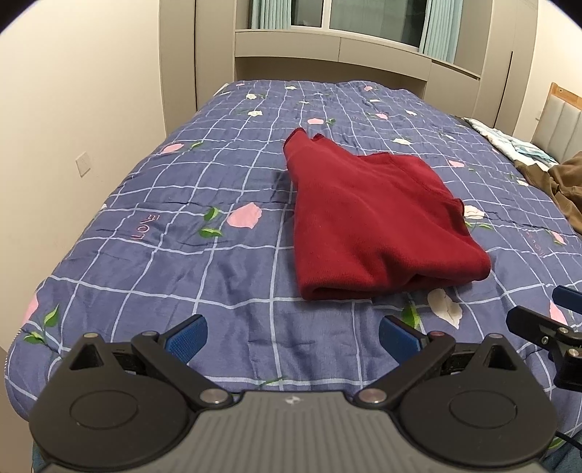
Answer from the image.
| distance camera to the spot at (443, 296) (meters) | 0.24 |
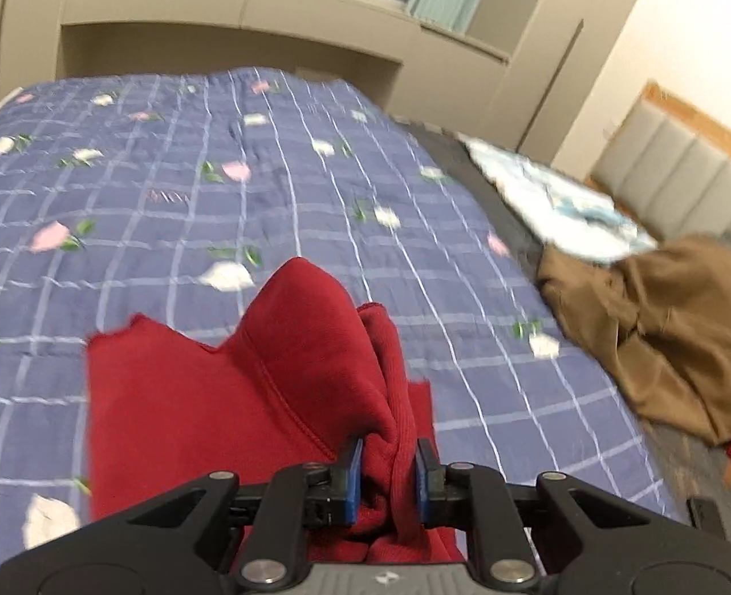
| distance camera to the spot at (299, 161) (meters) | 0.68 |
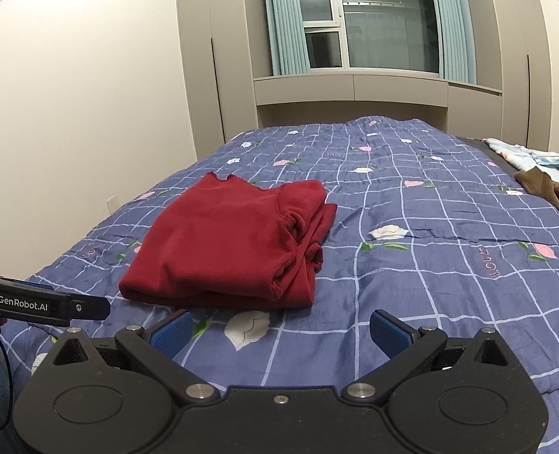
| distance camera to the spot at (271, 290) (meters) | 0.21 |
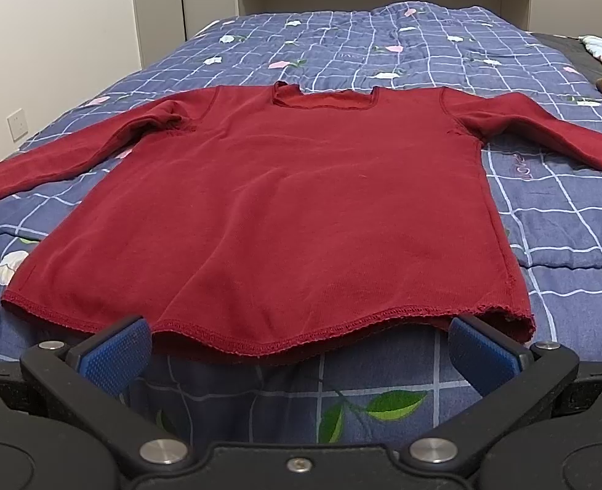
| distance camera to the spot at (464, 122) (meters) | 0.52 |
